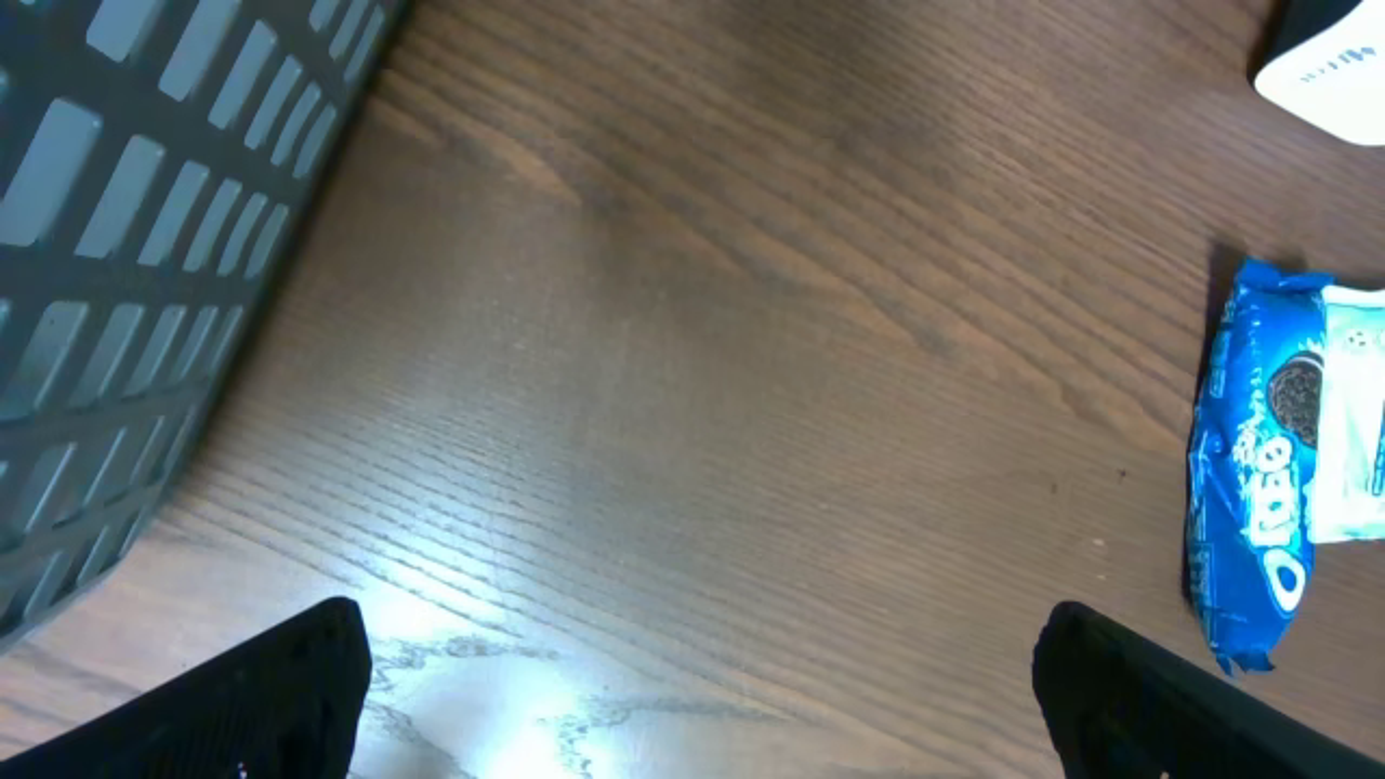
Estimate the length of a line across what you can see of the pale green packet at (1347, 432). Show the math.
Actual span ≈ 12.5 cm
Edges: (1347, 288), (1347, 539)
Span in the image = 539 − 288 = 251 px
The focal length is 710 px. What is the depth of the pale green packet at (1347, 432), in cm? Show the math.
Depth = focal length × actual span ÷ span in the image = 710 × 12.5 ÷ 251 = 35.4 cm
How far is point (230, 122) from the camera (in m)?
0.18
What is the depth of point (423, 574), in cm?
28.7
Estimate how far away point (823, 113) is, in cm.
30.7
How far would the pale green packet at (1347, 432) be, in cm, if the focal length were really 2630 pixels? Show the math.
Depth = focal length × actual span ÷ span in the image = 2630 × 12.5 ÷ 251 = 131.0 cm
